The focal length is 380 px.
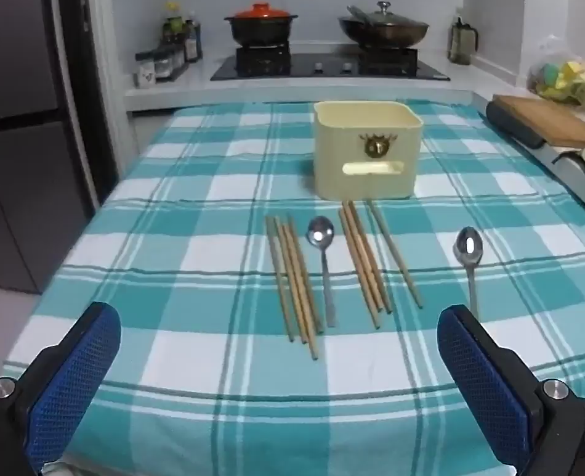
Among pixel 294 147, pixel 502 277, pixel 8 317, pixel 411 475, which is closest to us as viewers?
pixel 411 475

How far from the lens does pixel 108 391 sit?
0.309 metres

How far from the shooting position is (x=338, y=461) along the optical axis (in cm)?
28.4

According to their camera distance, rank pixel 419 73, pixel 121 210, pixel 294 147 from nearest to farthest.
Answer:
pixel 121 210
pixel 294 147
pixel 419 73

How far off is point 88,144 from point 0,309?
0.979 metres

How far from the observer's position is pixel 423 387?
0.316 meters

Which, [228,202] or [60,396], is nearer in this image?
[60,396]

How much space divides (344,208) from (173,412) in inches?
14.71

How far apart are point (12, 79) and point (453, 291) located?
1238 millimetres

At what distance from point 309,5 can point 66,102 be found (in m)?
0.994

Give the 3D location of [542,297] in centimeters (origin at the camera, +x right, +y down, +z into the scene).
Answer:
(31.0, 8.1, 39.6)

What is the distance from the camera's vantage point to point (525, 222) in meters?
0.525

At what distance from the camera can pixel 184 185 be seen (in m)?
0.635

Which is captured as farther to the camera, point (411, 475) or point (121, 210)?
point (121, 210)

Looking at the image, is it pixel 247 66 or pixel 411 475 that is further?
pixel 247 66

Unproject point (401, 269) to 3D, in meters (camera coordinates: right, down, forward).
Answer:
(0.134, 0.040, 0.456)

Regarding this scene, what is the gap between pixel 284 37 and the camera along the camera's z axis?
3.748 ft

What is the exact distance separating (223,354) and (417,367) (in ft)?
0.616

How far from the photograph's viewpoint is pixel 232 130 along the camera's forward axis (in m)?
0.842

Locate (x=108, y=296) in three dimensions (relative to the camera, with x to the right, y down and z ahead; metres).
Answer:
(-0.219, 0.074, 0.417)

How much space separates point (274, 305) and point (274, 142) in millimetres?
461

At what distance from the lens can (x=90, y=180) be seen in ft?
3.423

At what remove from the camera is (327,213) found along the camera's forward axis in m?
0.564
